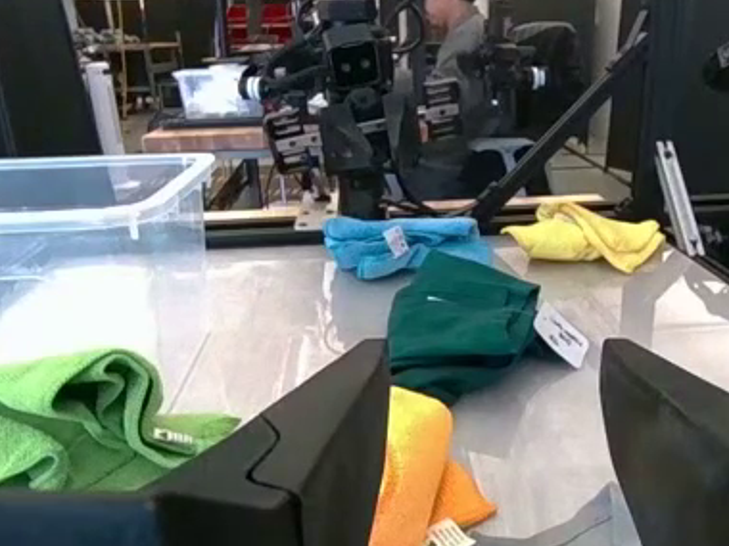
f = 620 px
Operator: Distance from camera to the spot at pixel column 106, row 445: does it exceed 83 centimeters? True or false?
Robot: False
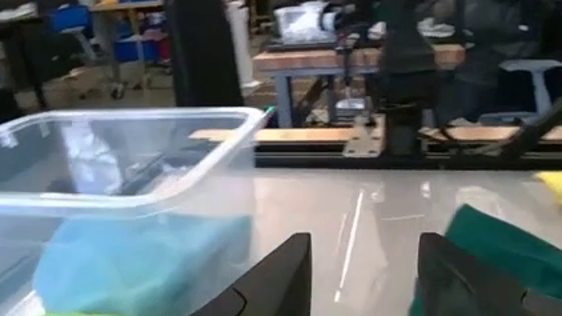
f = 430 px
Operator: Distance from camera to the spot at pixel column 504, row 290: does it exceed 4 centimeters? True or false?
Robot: True
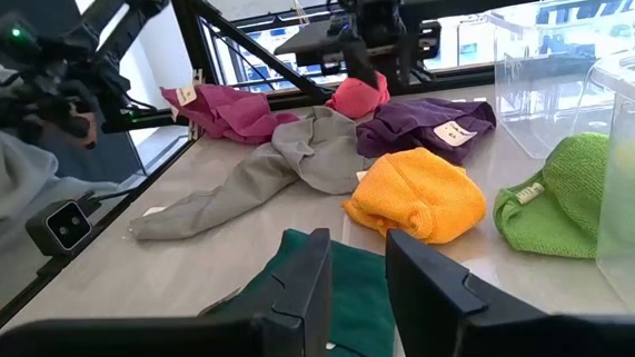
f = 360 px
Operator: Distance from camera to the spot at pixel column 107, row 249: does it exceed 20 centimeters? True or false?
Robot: True
